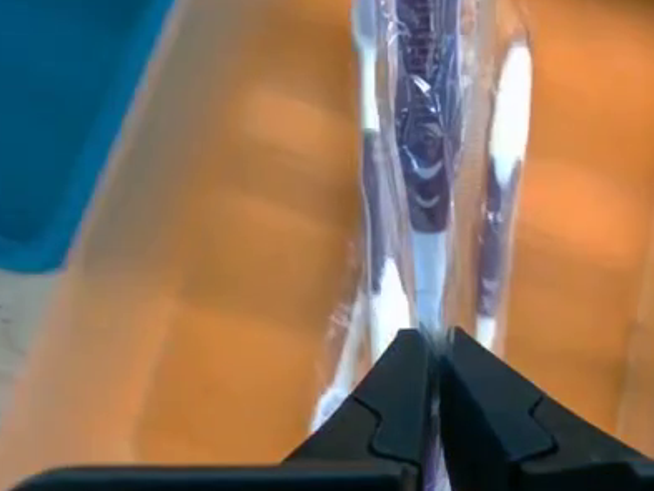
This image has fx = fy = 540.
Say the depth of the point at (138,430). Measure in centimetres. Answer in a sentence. From where the picture was taken, the point at (138,430) is about 18.9 cm away.
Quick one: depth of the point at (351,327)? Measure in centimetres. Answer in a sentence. The depth of the point at (351,327) is 19.6 cm.
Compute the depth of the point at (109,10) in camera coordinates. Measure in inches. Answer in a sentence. From the lens, the point at (109,10) is about 8.6 in away.
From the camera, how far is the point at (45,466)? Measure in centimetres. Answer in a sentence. Measured from the camera, the point at (45,466) is 18.7 cm away.
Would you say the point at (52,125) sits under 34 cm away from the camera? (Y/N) Y.
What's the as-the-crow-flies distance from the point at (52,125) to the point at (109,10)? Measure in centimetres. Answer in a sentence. Measured in 3D, the distance from the point at (52,125) to the point at (109,10) is 5.0 cm.
